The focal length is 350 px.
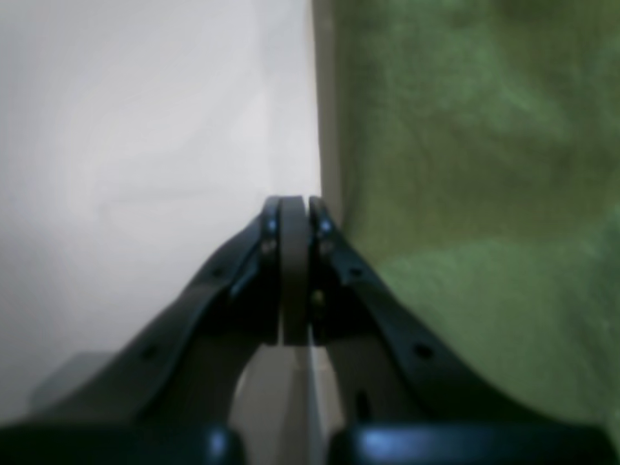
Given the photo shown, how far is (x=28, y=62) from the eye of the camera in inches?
4.16

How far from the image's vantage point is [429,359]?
0.063m

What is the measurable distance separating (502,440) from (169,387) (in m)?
0.047

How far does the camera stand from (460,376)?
60mm

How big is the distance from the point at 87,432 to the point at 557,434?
0.054m

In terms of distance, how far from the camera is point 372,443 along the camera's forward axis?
0.039 meters

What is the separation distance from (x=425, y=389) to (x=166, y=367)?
0.043m

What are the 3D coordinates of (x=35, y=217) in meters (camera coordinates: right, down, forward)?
(-0.085, -0.004, 0.103)

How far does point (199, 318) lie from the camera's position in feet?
0.227

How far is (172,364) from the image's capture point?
0.192 ft

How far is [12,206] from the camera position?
10.2 centimetres

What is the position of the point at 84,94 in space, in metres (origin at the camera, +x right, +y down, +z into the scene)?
(-0.072, -0.044, 0.108)

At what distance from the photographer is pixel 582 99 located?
6.13 inches

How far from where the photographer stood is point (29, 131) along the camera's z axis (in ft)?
0.342

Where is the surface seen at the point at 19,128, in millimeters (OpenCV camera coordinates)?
(-90, -32, 104)
